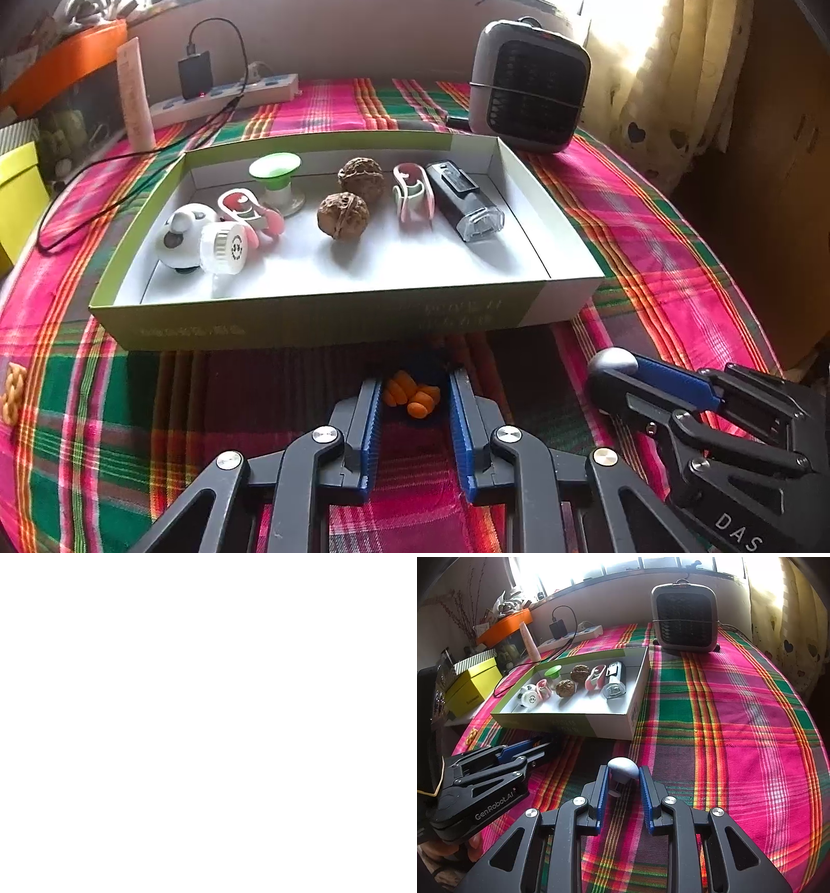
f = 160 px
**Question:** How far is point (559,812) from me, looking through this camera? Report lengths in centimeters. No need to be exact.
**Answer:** 7

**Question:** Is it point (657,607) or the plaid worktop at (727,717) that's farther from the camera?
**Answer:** point (657,607)

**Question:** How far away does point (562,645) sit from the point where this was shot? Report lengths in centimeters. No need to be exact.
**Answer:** 46

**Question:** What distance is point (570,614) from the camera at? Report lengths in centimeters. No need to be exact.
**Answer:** 50

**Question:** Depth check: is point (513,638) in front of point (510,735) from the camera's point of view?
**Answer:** no

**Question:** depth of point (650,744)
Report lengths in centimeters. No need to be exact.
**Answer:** 15

